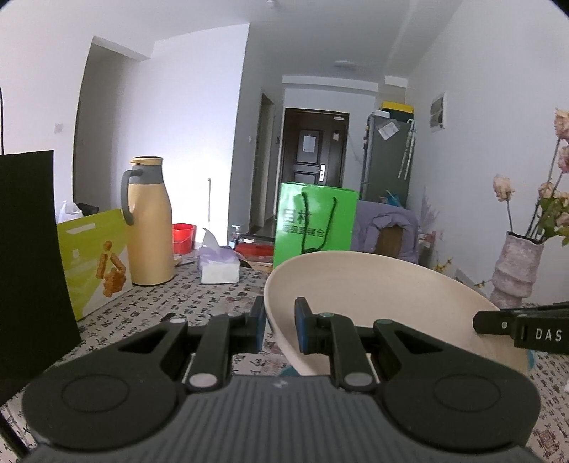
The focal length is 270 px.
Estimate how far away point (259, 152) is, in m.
4.202
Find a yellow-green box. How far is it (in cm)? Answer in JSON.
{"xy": [94, 256], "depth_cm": 46.8}
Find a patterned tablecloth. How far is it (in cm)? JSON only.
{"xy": [185, 303], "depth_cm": 58.2}
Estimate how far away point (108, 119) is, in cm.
308.5
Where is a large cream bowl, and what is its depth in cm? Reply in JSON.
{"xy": [377, 296], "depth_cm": 22.4}
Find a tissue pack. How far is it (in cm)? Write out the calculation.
Pixel: (219, 265)
Edges: (197, 256), (238, 256)
Apparent size = 238 - 197 = 41 px
Actual size ≈ 11.4 cm
Depth = focal length * actual size / apparent size = 270 * 11.4 / 41 = 75.1 cm
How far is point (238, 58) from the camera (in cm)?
255.7
